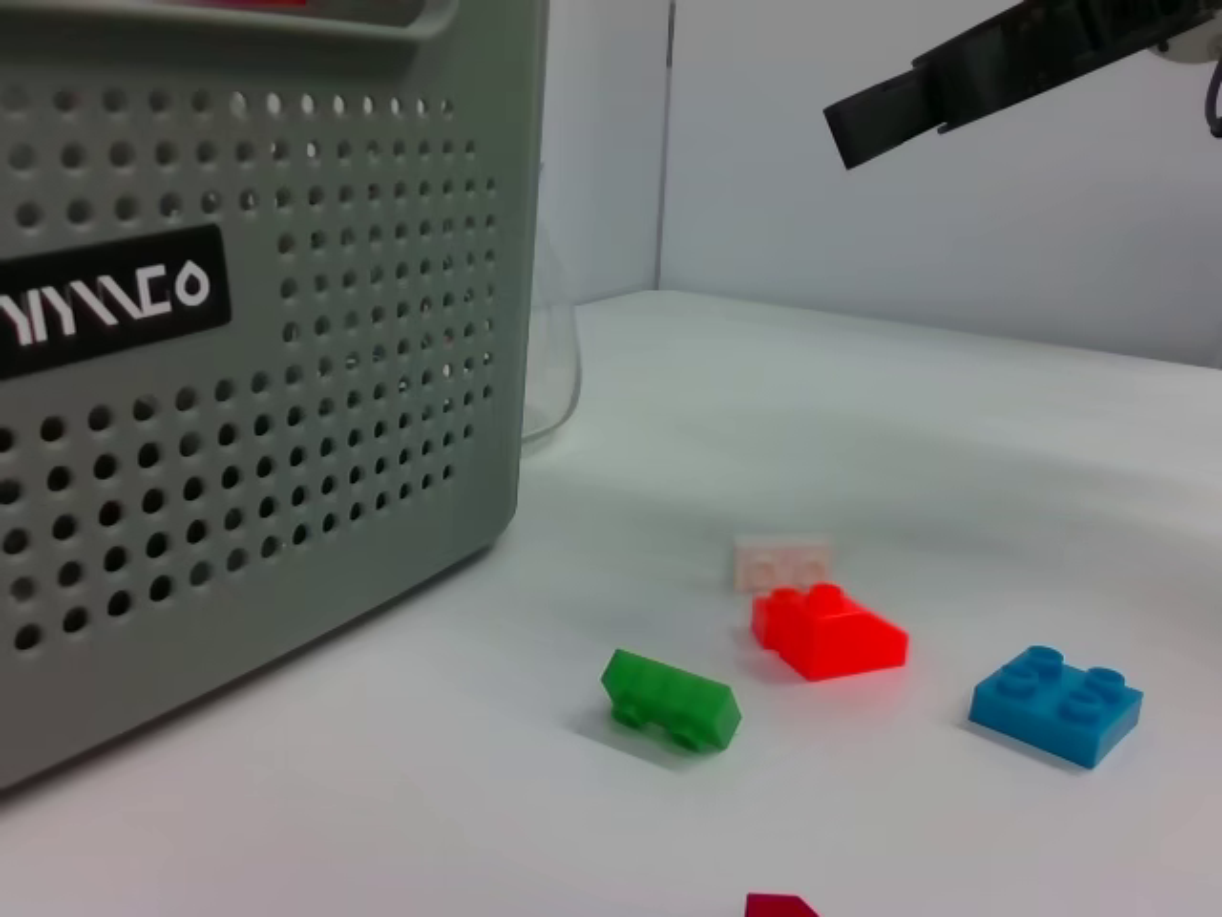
How far from the blue block at 1054,702 is the bright red block at 825,633? A rough figure will do. Straight line: 6 cm.
How far from the pale block at 781,558 is the grey-green perforated storage bin at 231,383? A rough figure will do. Straight line: 18 cm.
I need the length of the green block at 669,702. A rough figure will do. Maybe 3 cm.
